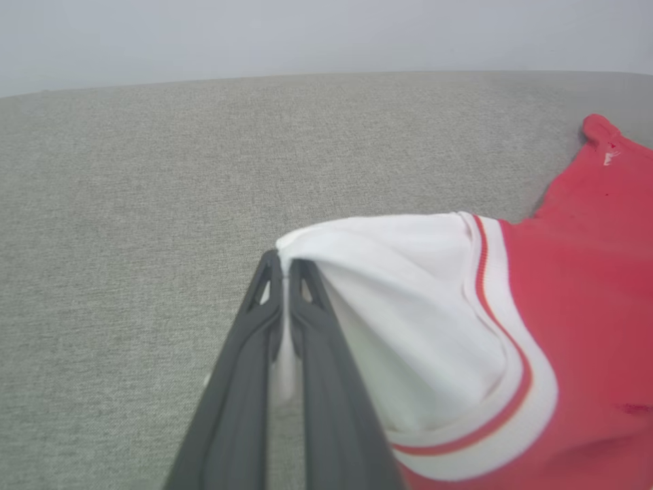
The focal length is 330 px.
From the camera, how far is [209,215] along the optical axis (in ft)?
0.72

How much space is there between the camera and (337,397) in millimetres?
63

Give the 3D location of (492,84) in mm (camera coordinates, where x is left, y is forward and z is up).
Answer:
(-192, 389, 187)

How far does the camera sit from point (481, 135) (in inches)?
11.99

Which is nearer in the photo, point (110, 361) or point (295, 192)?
point (110, 361)

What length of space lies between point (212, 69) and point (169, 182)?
373mm

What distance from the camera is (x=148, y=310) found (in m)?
0.17

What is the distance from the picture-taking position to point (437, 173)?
10.41 inches

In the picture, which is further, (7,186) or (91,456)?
(7,186)

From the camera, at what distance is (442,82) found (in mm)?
385

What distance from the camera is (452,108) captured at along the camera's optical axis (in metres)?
0.34

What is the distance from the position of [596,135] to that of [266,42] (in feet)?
1.47

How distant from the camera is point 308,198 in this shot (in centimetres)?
23.6

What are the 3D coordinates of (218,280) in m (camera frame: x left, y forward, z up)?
(0.063, 0.190, -0.021)

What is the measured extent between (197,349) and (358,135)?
0.710ft

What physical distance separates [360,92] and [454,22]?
32.5 cm

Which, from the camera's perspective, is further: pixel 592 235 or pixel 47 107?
pixel 47 107
